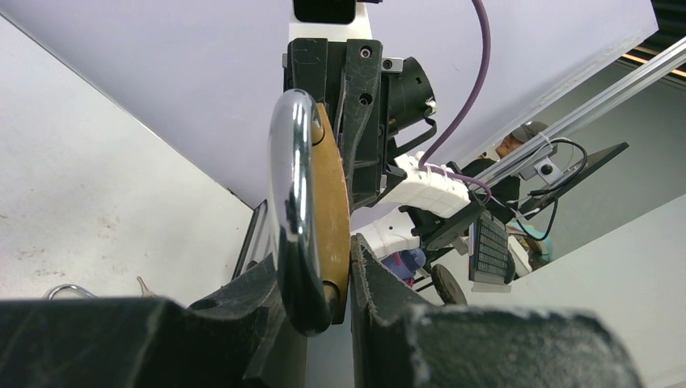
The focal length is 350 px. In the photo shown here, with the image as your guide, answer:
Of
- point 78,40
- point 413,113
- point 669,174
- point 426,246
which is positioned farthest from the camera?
point 669,174

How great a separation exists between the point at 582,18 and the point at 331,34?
0.76 m

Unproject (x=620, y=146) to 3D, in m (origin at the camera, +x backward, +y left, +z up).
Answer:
(-0.620, -0.502, 0.093)

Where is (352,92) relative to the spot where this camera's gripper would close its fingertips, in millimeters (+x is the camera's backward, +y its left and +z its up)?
(-59, -12, 80)

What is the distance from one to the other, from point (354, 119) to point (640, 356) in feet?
8.57

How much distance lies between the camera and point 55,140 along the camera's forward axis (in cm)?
53.3

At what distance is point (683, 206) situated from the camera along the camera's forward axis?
2.23m

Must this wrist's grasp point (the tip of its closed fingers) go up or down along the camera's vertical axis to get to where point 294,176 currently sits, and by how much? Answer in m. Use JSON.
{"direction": "up", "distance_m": 0.022}

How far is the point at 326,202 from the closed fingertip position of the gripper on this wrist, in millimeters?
45

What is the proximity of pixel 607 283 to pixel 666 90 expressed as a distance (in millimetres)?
1776

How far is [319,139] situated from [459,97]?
0.76m

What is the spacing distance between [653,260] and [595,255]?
297 mm

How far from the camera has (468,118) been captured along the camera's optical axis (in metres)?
0.83

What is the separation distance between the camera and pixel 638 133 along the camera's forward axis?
269.8cm

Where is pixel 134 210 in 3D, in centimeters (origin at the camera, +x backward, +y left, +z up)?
(-57.0, 33.8, -2.0)

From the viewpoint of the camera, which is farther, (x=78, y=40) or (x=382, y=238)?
(x=78, y=40)

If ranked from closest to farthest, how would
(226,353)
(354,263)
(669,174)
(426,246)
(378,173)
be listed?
(226,353)
(354,263)
(378,173)
(426,246)
(669,174)

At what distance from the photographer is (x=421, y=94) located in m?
0.30

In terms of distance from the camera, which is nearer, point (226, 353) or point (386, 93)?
point (226, 353)

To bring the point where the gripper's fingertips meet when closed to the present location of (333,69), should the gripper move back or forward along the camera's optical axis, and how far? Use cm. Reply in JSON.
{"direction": "forward", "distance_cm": 7.4}

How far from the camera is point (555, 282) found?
7.993 ft

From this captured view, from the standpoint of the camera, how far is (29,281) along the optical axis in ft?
1.32

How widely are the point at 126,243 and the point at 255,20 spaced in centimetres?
45.6

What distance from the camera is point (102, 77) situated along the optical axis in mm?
702

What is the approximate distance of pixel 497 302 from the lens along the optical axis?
100.49 inches

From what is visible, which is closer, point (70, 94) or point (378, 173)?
point (378, 173)

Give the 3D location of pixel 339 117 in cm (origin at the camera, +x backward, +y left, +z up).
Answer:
(-21.7, 0.1, 5.0)
